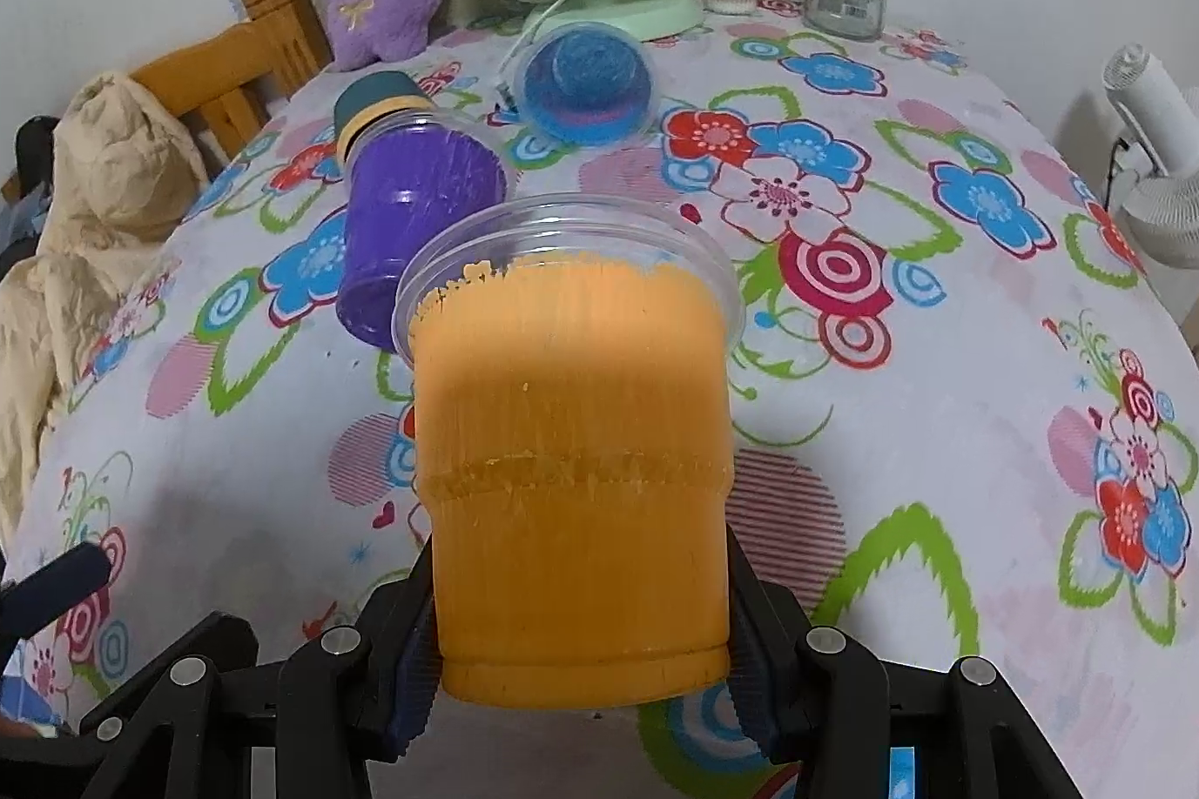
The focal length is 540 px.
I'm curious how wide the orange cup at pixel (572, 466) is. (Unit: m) 0.057
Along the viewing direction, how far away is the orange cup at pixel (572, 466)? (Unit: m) 0.080
